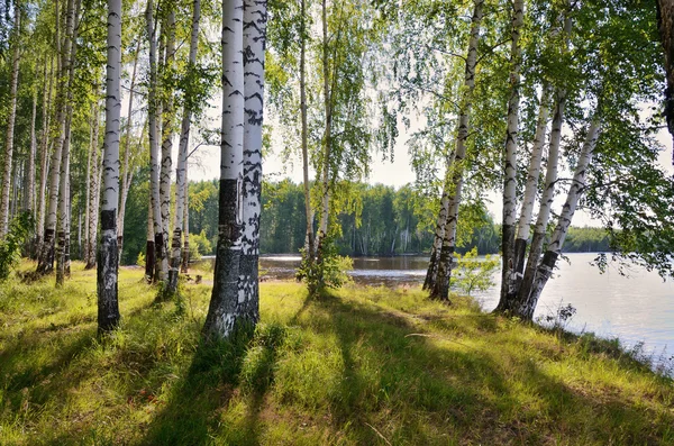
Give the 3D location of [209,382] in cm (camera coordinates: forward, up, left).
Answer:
(393, -164, 131)

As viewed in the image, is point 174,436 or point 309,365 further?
point 309,365

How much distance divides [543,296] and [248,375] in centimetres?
2003

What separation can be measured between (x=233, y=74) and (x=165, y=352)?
3583 mm

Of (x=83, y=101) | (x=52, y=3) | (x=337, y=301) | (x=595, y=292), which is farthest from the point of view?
(x=595, y=292)

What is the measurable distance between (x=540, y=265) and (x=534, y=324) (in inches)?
50.7

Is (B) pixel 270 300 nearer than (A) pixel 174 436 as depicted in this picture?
No

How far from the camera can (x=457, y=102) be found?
11.2 meters

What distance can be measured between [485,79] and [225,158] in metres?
5.74

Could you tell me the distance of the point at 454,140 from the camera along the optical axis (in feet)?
43.6

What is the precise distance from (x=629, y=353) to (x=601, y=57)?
5.65m

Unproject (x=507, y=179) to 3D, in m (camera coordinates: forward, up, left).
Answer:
(8.94, 1.03, -3.99)

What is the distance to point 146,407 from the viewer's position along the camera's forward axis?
3.51 m

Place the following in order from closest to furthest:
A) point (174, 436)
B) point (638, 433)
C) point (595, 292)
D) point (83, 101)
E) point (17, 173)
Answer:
point (174, 436), point (638, 433), point (83, 101), point (595, 292), point (17, 173)

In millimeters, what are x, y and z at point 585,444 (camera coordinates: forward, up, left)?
(3230, -1877, -2110)

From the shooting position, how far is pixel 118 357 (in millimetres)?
4504

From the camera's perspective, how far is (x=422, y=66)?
34.9 ft

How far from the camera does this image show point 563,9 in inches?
297

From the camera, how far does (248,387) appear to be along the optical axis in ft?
12.7

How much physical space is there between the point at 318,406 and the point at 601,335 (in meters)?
9.96

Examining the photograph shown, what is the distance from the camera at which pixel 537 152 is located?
838cm

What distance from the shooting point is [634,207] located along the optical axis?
8.23 m

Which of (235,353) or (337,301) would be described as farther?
(337,301)
